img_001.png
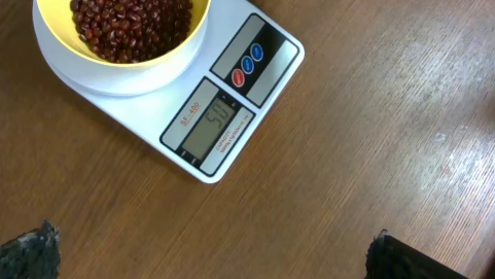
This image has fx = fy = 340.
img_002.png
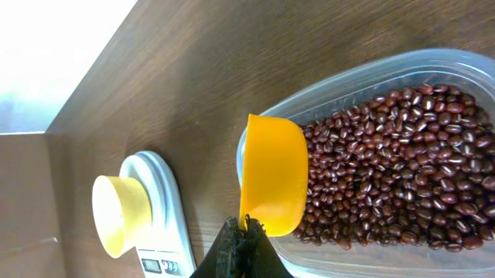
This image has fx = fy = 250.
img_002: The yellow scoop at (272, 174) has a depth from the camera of 0.113 m.
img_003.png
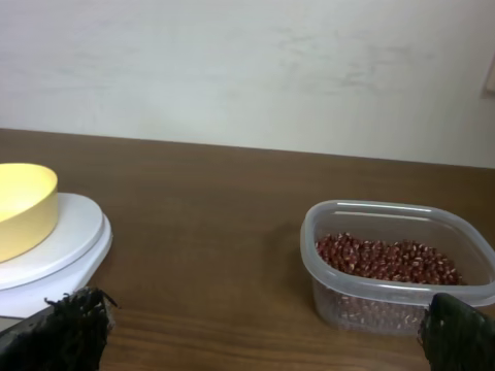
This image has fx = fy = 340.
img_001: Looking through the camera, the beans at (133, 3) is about 0.250 m away.
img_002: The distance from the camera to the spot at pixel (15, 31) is 0.441 m.
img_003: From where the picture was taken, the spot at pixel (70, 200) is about 0.386 m away.
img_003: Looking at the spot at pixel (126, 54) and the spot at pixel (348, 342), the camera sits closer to the spot at pixel (348, 342).
